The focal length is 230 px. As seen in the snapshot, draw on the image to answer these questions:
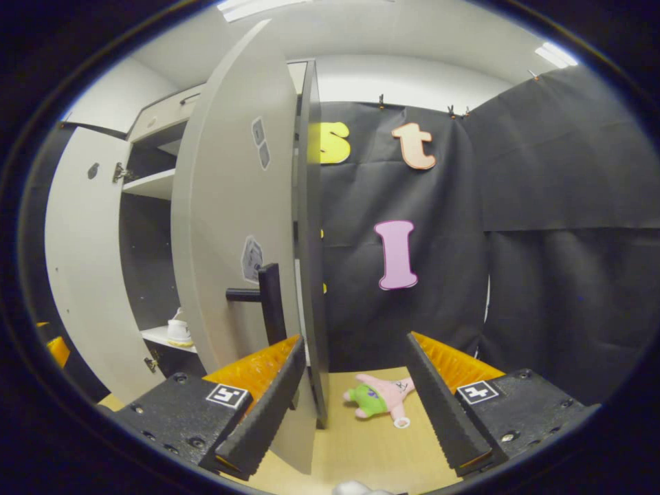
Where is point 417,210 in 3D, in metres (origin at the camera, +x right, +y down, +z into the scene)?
(0.369, -0.180, 0.866)

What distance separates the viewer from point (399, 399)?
19.89 inches

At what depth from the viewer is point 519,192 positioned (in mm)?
566

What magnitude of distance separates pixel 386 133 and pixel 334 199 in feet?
1.489

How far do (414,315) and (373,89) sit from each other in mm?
1332

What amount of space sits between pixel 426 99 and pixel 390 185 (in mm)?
686

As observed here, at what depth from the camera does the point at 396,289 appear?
87.4 cm

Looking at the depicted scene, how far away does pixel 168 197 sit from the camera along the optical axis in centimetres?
54.3

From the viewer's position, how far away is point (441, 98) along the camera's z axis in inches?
33.29

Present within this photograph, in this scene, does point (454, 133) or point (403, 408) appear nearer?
point (403, 408)

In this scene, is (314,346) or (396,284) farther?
(396,284)

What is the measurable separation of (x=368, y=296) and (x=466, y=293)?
45.6 centimetres

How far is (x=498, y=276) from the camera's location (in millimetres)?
736

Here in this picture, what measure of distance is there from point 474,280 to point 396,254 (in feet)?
1.331

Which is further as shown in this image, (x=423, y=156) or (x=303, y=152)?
(x=423, y=156)

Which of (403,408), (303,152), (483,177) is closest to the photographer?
(303,152)

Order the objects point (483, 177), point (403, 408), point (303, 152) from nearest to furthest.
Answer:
point (303, 152)
point (403, 408)
point (483, 177)

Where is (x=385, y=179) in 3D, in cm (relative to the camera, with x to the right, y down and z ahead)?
(23.4, -33.3, 88.4)

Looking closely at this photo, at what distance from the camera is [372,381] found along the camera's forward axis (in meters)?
0.585

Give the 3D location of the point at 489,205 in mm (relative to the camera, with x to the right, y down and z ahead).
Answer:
(689, -214, 758)

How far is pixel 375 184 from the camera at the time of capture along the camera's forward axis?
88.9 cm

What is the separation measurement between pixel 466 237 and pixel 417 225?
239 mm

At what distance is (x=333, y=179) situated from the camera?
90.3 centimetres
